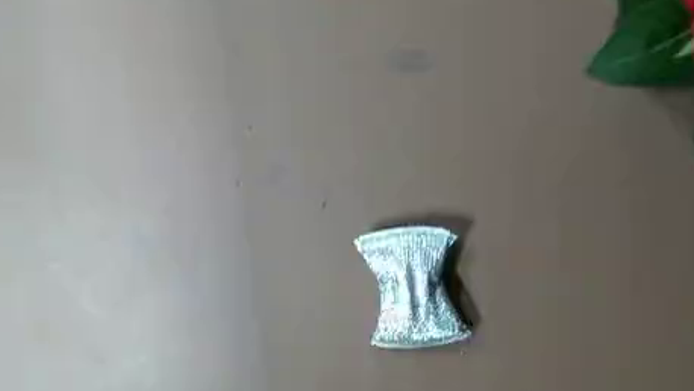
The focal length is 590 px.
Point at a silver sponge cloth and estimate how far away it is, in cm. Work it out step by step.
Position in the image: (406, 255)
Endpoints: (403, 226), (424, 347)
Apparent span = sqrt((424 - 403)^2 + (347 - 226)^2) = 123 px
Real span: about 11.9 cm
Distance = focal length * real span / apparent span = 590 * 11.9 / 123 = 57.1 cm
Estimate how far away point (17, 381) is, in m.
0.615
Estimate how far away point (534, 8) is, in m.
0.521
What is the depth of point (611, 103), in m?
0.528
